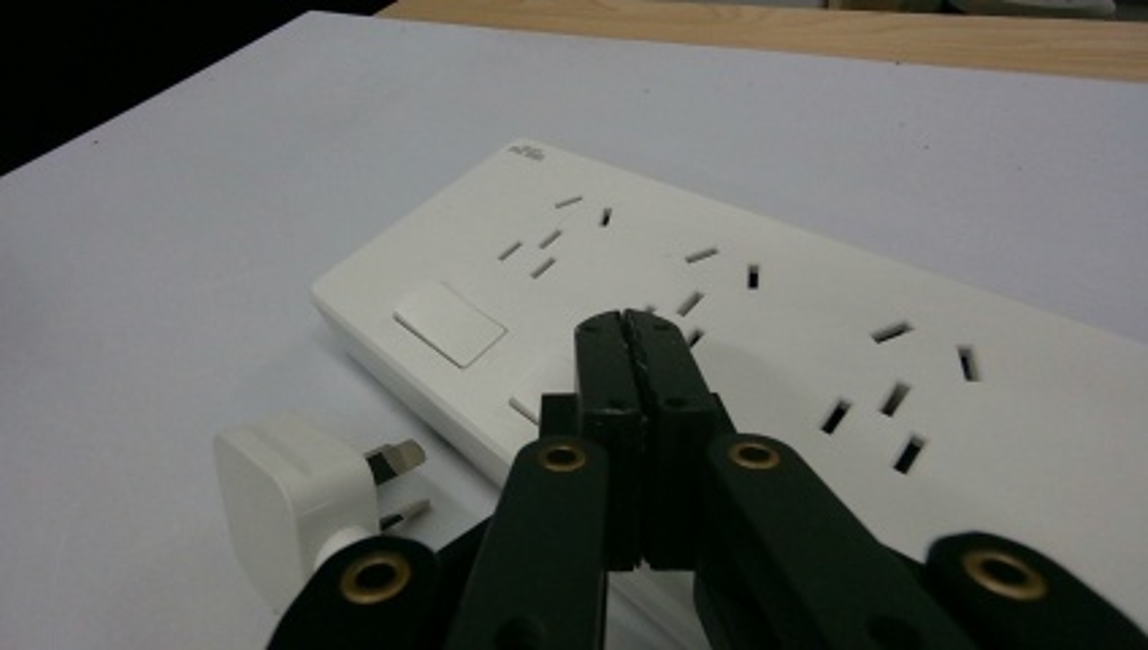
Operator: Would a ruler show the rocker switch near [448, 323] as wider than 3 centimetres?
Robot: no
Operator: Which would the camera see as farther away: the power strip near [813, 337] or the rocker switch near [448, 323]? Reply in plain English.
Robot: Between the power strip near [813, 337] and the rocker switch near [448, 323], the greater distance from the camera belongs to the rocker switch.
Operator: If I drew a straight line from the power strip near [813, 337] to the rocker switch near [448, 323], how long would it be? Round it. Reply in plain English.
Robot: A string stretched from the power strip near [813, 337] to the rocker switch near [448, 323] would measure 8 centimetres.
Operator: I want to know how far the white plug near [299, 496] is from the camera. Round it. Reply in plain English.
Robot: In camera coordinates, the white plug near [299, 496] has a depth of 10 centimetres.
